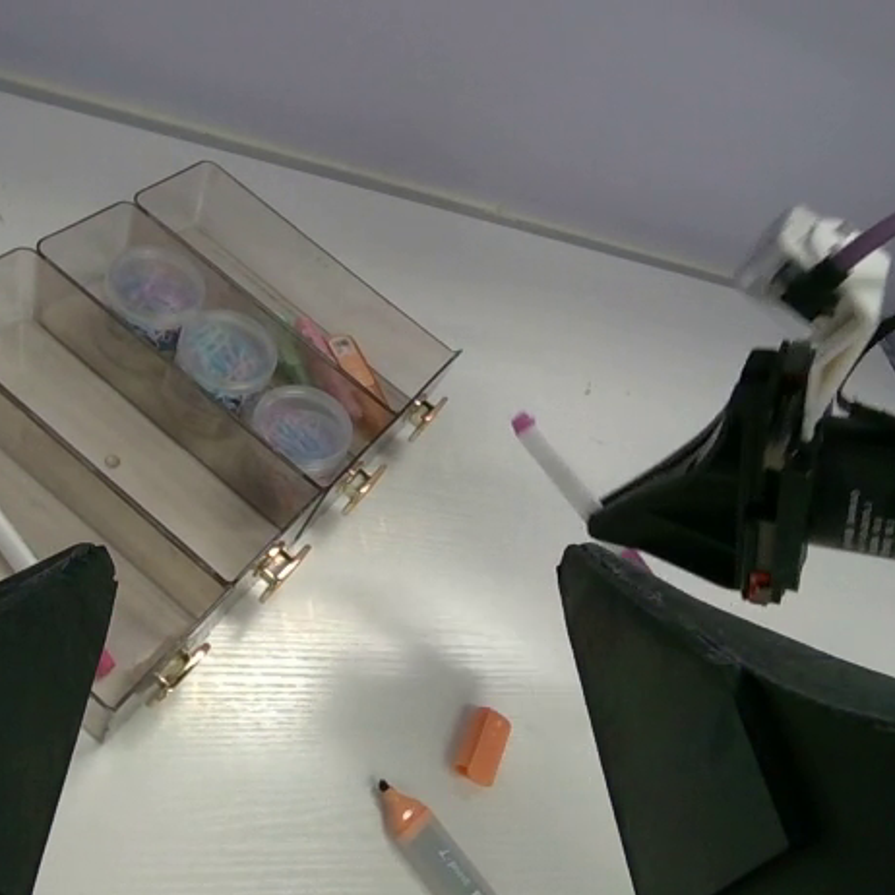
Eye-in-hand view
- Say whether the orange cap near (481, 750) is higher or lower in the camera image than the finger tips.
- Lower.
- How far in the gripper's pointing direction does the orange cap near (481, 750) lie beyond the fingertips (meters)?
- 0.064 m.
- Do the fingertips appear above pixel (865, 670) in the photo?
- Yes.
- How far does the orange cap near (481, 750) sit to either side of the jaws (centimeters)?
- Right by 7.1 cm.
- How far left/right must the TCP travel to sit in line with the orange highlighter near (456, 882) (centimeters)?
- Right by 5.3 cm.
